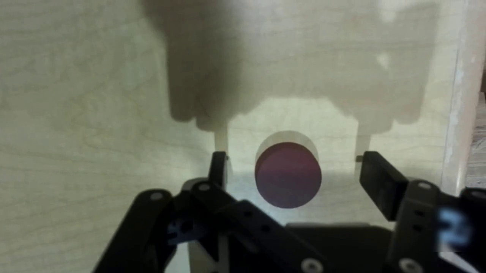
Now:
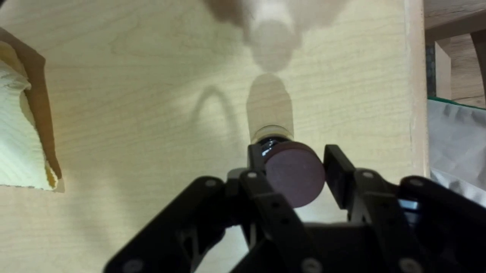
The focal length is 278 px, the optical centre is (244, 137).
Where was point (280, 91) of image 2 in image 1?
hidden
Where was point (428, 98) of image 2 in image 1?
hidden
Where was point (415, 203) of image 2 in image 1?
on the gripper
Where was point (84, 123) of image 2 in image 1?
out of view
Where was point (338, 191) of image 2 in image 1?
on the gripper
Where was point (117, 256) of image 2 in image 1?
on the gripper
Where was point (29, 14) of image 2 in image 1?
out of view
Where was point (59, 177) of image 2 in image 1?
out of view
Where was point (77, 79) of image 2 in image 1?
out of view
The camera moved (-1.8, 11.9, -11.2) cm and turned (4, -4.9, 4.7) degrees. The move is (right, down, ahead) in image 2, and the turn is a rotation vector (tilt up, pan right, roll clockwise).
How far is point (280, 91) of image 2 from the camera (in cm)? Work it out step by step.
In image 1: hidden, so can't triangulate
Depth by eye ≈ 29.3 cm
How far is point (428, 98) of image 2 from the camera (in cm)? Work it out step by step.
In image 1: hidden, so can't triangulate
Depth by eye ≈ 48.7 cm
